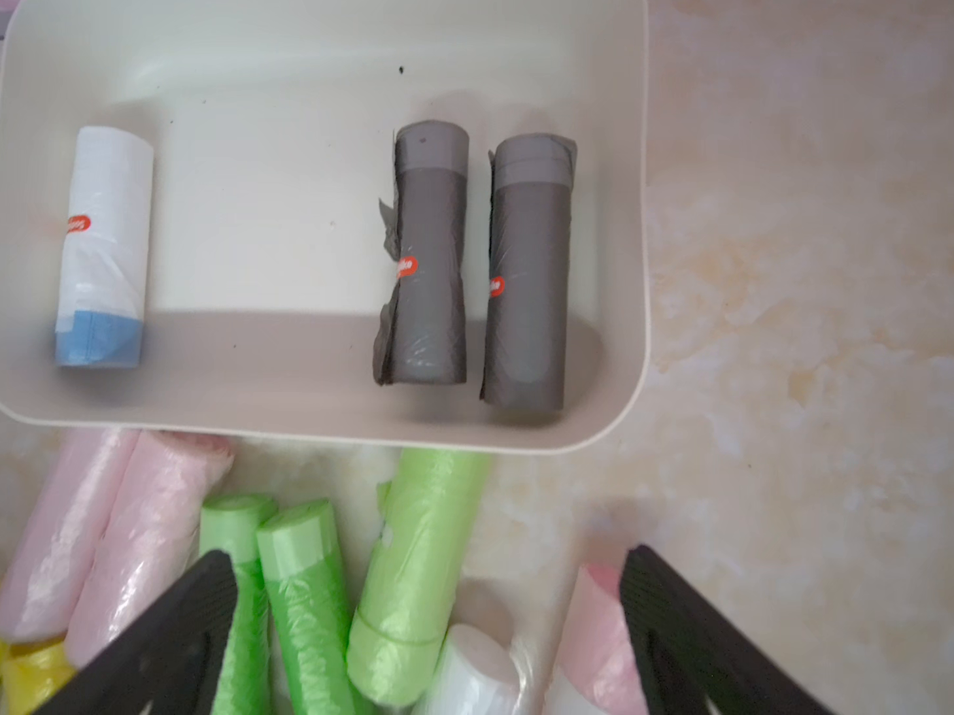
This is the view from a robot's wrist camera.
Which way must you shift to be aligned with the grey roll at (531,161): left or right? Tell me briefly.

right

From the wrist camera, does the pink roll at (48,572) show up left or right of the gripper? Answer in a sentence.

It's left for the pink roll at (48,572).

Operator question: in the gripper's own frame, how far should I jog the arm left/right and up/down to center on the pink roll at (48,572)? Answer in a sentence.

Move the gripper 22.4 centimeters left and 15.3 centimeters down.

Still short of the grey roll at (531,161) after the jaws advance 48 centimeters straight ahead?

no

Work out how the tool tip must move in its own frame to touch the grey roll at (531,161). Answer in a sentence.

The fingertips will meet the grey roll at (531,161) after a gripper-frame move of 6.3 centimeters right, 5.3 centimeters up and 20.4 centimeters forward.

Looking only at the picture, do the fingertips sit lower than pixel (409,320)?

Yes.

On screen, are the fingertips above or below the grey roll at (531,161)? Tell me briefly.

The fingertips appear below the grey roll at (531,161) in the picture.

